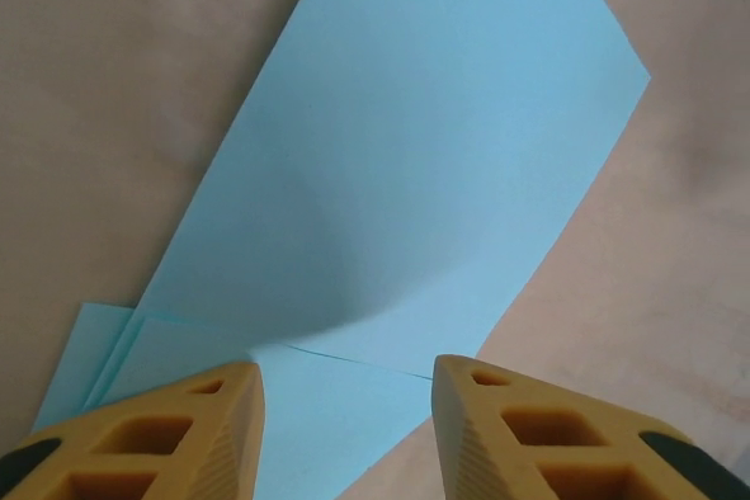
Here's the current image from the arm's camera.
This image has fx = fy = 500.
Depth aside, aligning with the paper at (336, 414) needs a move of 1 mm to the left and 22 mm down.
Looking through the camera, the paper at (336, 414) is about 113 mm away.
